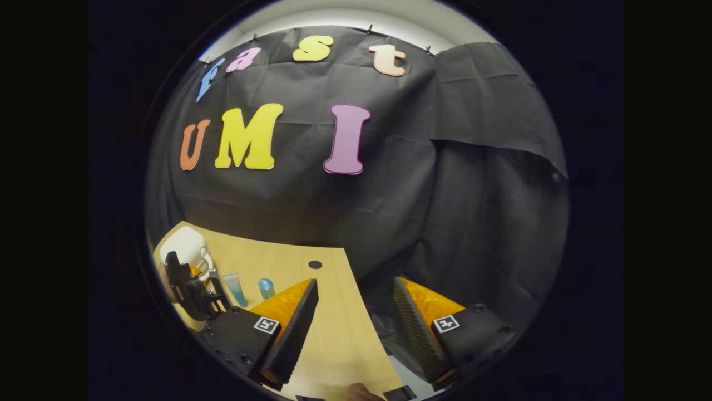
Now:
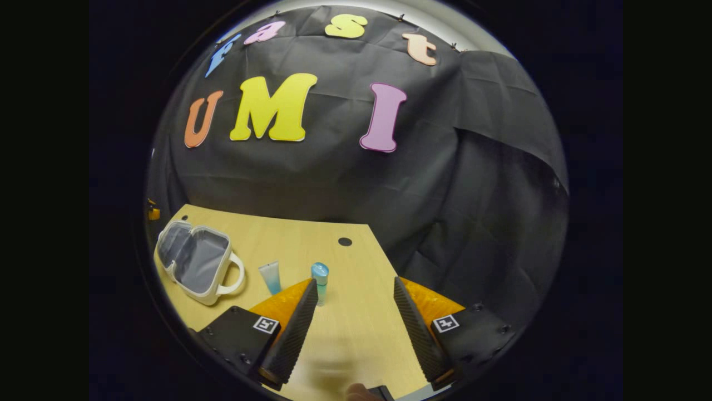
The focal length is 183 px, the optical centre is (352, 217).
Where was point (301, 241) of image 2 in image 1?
[273, 264]
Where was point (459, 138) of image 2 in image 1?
[437, 150]
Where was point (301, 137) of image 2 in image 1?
[271, 165]
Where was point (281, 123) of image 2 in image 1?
[254, 153]
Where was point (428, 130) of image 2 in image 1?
[400, 146]
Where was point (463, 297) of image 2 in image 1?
hidden
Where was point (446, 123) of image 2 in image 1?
[421, 136]
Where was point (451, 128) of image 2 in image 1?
[428, 141]
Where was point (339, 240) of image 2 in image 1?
[309, 263]
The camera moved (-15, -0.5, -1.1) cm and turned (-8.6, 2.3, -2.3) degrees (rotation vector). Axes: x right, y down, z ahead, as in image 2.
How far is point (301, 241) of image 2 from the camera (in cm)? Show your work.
Match in image 1: (273, 264)
Lens distortion: too large to triangulate
Depth ≈ 66.6 cm
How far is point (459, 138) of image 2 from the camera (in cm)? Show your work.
Match in image 1: (437, 150)
Lens distortion: too large to triangulate
Depth ≈ 76.0 cm
